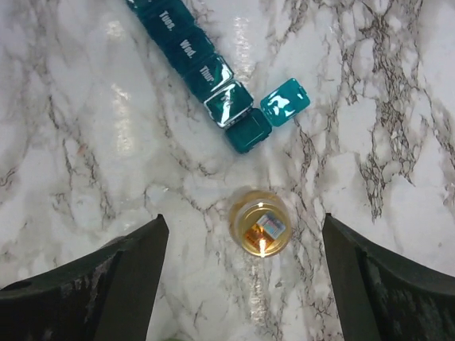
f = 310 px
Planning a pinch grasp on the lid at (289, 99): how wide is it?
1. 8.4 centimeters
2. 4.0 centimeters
2.
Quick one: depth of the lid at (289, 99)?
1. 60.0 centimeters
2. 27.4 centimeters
2.
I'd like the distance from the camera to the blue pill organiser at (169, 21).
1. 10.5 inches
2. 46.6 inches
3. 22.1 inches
1.
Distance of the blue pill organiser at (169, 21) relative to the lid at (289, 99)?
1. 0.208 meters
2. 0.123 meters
2.
